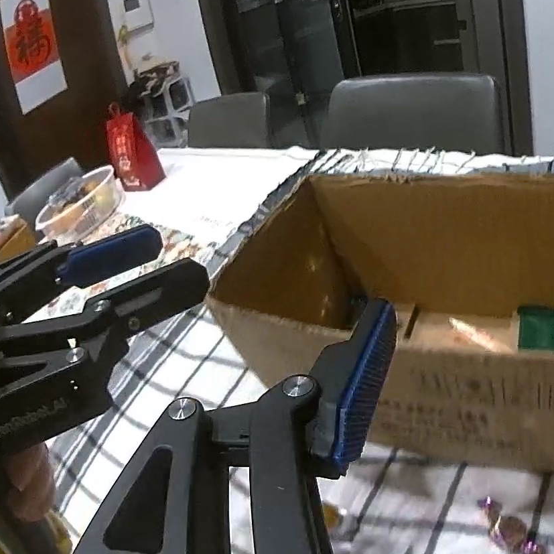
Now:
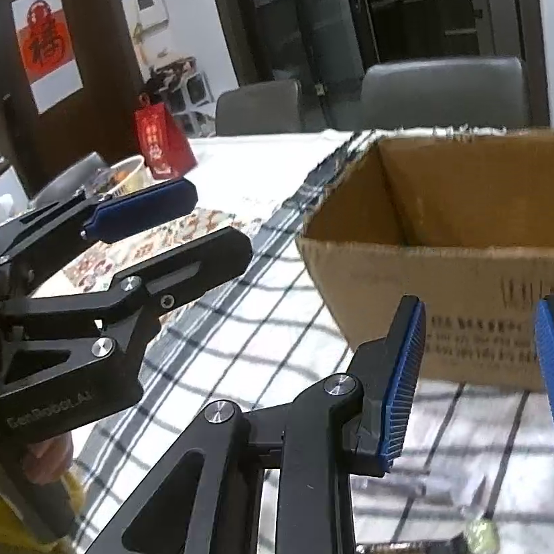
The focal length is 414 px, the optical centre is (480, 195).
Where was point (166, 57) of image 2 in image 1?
[150, 60]
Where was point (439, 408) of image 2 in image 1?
[369, 474]
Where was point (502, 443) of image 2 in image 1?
[433, 518]
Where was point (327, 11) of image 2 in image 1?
[311, 18]
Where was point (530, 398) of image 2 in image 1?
[466, 471]
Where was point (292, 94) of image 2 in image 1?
[260, 108]
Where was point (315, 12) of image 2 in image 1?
[298, 19]
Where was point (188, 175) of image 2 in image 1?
[155, 190]
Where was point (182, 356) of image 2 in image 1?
[129, 387]
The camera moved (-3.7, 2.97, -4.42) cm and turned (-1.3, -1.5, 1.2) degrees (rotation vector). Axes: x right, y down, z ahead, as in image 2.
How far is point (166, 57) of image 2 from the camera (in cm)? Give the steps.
In image 1: (150, 60)
Lens distortion: too large to triangulate
Depth by eye ~ 176.9 cm
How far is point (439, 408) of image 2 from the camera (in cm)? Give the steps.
In image 1: (369, 474)
Lens distortion: too large to triangulate
Depth by eye ~ 29.2 cm
